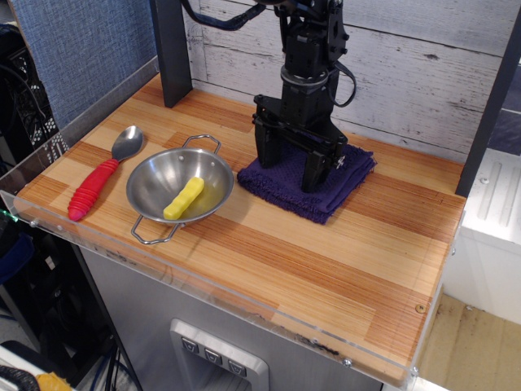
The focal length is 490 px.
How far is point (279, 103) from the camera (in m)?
0.462
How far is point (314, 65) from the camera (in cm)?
39.5
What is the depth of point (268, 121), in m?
0.467
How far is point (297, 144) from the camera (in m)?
0.456
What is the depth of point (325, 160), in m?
0.438
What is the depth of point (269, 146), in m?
0.483
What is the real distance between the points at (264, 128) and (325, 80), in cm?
8.0
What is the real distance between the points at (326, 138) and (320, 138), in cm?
0.6
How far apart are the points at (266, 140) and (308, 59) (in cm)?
10.2
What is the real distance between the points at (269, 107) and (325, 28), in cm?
8.9
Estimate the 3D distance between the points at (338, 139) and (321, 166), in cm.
3.0
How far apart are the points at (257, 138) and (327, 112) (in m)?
0.072
